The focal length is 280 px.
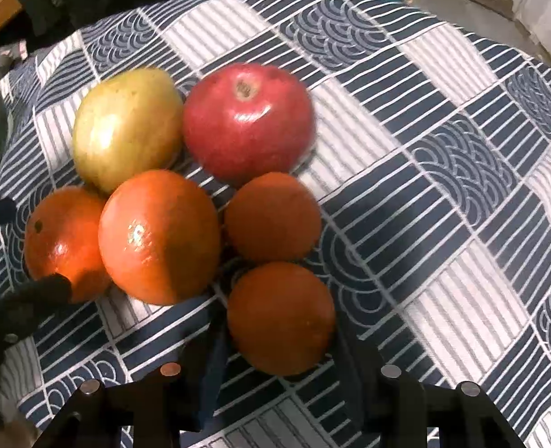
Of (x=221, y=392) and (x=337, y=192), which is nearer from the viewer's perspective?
(x=221, y=392)

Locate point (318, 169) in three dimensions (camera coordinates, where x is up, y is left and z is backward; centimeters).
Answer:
(3.3, -2.6, -16.6)

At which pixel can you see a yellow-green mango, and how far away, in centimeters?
(126, 126), 11.9 centimeters

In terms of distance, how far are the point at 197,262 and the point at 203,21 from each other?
0.222m

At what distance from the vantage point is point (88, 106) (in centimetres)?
11.9

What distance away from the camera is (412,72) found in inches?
6.97

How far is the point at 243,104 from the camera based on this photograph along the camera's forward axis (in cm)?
11.8

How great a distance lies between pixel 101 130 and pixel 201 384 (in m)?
0.126

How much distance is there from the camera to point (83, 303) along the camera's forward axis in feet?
0.473

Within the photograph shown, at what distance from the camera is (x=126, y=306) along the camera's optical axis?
0.143 metres

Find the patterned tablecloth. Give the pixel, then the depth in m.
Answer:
[448,209], 0.149 m

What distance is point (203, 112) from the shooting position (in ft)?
0.403

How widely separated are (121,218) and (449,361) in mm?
182

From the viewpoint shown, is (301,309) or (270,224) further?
(270,224)

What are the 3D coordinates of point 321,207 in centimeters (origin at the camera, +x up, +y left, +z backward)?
(1.0, -2.6, -15.8)

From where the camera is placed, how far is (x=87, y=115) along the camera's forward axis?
0.385 feet

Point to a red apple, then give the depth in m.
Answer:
[246, 120], 0.118 m

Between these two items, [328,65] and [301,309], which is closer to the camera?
[301,309]

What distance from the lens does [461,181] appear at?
0.504 feet

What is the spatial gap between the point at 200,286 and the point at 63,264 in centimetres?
7.2
